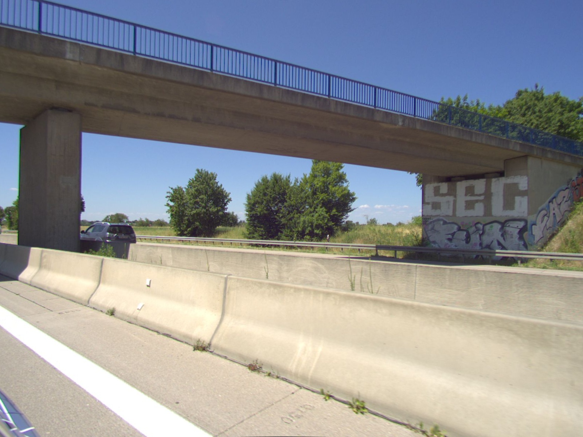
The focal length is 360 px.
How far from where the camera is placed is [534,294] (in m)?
4.20

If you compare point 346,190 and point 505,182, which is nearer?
point 505,182

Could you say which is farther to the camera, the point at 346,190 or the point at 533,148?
the point at 346,190

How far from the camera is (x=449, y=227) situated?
23.9m

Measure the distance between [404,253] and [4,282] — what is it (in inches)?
868

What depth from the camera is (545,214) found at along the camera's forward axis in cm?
2195

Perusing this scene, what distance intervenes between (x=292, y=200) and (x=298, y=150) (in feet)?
53.3

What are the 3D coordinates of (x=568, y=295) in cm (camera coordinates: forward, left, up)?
(401, -301, -81)

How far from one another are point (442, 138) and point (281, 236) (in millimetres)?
19234

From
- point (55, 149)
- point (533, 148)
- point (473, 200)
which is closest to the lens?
point (55, 149)

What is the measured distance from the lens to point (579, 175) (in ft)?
79.1

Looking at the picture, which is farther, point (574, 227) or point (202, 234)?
point (202, 234)

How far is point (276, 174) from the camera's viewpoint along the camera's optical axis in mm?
34185

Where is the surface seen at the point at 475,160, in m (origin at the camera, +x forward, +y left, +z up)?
(20.75, -10.42, 3.21)

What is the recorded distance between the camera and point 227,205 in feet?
156

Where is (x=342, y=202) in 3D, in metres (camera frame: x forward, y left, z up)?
(32.63, -4.53, 1.41)

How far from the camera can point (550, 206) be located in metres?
22.4

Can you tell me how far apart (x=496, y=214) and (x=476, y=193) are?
1.70 metres

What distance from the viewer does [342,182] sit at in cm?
3332

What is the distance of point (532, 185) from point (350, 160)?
11.1 m

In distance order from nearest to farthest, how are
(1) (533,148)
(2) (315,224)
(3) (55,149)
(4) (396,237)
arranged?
(3) (55,149), (1) (533,148), (4) (396,237), (2) (315,224)

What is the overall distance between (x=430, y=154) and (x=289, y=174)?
17.5 meters

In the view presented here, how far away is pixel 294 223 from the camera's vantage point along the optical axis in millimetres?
33293
